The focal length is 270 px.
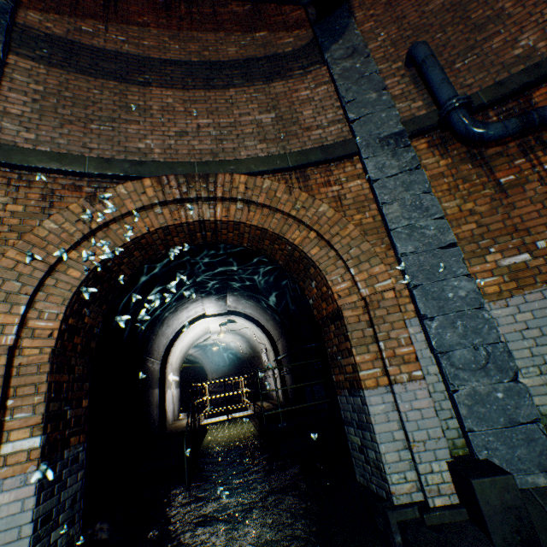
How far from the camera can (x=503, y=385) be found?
9.00ft

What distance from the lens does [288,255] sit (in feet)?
13.7

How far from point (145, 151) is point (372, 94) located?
3.56 metres

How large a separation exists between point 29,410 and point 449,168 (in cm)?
557

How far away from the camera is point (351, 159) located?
417 cm

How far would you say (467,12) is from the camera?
13.9 feet

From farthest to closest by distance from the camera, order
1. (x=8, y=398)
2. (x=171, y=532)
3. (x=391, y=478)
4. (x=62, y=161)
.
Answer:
1. (x=171, y=532)
2. (x=62, y=161)
3. (x=391, y=478)
4. (x=8, y=398)

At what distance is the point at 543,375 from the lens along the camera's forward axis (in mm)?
2836

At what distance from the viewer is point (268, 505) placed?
4.64 m

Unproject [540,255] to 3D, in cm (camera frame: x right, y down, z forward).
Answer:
(305, -21, 312)

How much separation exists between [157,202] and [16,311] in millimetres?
1916

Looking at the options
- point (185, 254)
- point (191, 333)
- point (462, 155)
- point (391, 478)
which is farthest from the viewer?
point (191, 333)

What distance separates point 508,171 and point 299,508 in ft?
17.9

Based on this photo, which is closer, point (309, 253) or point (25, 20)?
point (309, 253)

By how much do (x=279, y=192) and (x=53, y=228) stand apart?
109 inches

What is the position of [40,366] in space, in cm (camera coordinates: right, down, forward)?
(-233, 93, 274)

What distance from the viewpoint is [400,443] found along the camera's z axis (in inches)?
116

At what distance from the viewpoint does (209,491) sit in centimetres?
578

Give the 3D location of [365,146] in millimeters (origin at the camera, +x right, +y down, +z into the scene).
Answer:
(1334, -1843, 3971)

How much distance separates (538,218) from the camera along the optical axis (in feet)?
10.6

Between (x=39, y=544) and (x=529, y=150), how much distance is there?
6.60 m

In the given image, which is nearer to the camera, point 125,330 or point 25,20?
point 25,20

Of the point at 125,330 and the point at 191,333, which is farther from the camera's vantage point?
the point at 191,333
